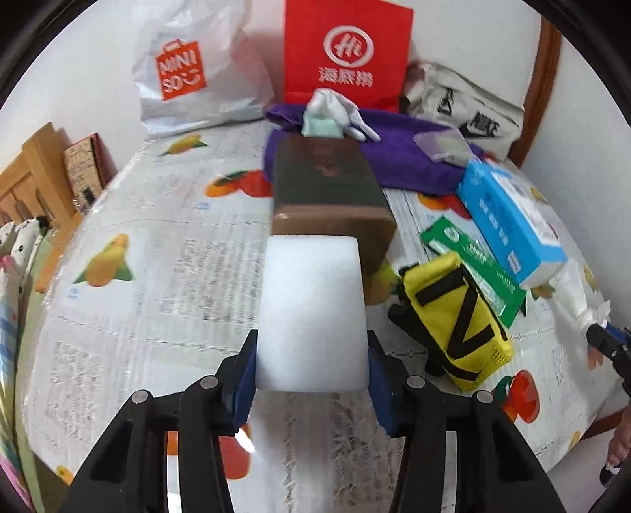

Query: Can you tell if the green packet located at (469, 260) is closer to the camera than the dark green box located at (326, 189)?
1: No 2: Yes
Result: 1
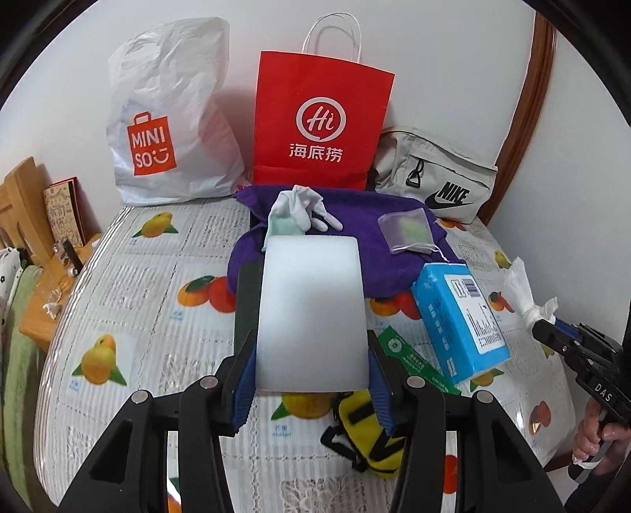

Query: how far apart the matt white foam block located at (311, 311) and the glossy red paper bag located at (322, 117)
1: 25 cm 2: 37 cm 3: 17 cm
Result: 2
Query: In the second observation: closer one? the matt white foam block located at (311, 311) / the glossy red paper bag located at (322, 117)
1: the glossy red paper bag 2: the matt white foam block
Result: 2
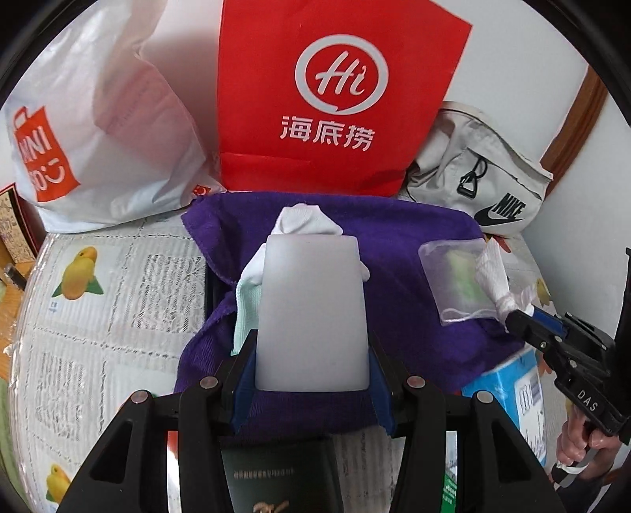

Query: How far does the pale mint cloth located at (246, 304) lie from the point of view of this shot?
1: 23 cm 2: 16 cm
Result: 2
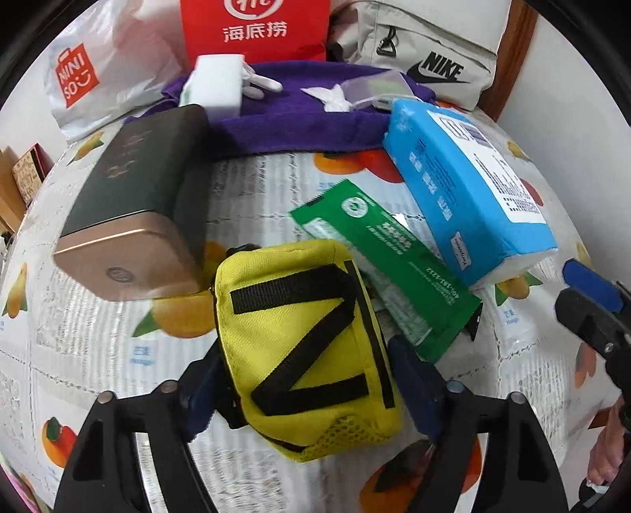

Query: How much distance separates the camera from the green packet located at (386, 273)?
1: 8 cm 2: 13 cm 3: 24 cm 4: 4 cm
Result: 2
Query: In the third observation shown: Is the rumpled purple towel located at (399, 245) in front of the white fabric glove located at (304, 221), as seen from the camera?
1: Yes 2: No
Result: 2
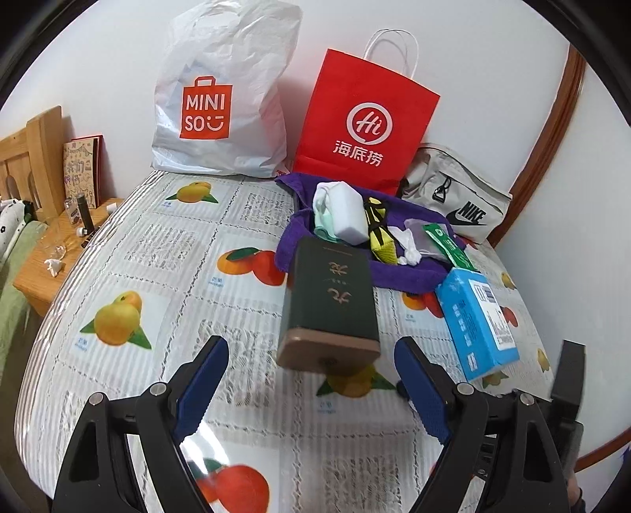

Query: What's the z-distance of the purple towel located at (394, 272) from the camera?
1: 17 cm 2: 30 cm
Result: 2
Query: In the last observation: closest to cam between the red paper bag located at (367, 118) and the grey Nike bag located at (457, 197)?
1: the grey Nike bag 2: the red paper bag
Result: 2
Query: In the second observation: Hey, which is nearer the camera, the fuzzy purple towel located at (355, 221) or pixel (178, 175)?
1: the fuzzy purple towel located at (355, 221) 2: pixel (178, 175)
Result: 2
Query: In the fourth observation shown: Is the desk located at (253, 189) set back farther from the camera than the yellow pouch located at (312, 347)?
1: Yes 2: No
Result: 1
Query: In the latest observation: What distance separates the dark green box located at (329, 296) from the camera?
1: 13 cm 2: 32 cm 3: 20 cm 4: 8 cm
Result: 3
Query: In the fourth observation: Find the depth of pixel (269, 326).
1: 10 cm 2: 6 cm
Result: 1
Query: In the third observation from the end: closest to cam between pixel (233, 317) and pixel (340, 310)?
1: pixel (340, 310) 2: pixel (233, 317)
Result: 1
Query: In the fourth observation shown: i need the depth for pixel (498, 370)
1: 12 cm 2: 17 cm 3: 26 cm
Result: 1
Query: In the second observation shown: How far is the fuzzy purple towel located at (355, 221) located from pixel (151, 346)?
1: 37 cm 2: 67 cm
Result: 1
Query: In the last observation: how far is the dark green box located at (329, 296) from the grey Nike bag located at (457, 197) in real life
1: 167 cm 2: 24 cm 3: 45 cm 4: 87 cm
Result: 3
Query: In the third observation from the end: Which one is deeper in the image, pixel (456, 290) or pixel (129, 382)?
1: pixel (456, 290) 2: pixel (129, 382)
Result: 1
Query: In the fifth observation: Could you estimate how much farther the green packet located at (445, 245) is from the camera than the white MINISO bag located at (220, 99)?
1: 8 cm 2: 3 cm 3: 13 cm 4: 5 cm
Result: 3
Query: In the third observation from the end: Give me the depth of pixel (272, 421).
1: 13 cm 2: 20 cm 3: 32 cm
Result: 1
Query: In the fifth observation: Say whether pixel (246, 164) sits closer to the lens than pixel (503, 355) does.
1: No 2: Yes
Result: 1
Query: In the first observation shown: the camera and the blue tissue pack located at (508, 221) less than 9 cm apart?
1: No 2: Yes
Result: 1
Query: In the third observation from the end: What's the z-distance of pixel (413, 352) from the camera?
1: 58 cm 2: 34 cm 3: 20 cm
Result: 3
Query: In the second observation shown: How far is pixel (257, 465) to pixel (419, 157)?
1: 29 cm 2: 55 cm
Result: 2
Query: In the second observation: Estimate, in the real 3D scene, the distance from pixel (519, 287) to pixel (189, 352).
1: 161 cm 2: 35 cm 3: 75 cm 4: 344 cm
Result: 2
